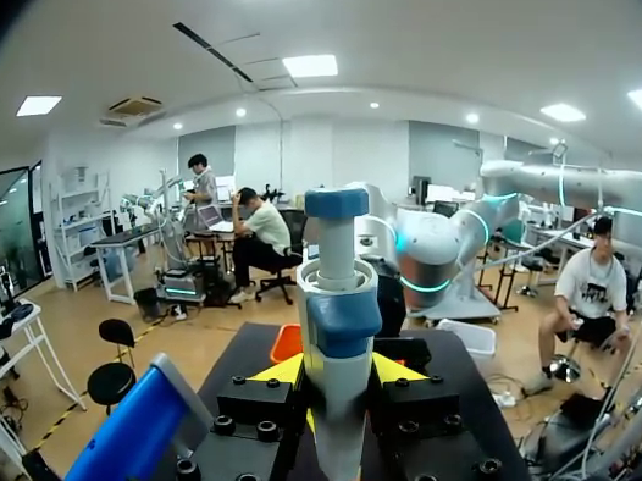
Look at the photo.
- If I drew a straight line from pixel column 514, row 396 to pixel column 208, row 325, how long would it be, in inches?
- The distance is about 97.9 in.
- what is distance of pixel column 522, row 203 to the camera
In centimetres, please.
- Estimated at 322.9 cm.
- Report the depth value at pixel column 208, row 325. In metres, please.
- I'd say 2.094 m.
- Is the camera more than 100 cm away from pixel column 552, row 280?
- yes
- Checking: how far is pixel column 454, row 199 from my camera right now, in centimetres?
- About 478.0 cm from the camera.
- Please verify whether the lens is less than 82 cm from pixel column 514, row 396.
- no
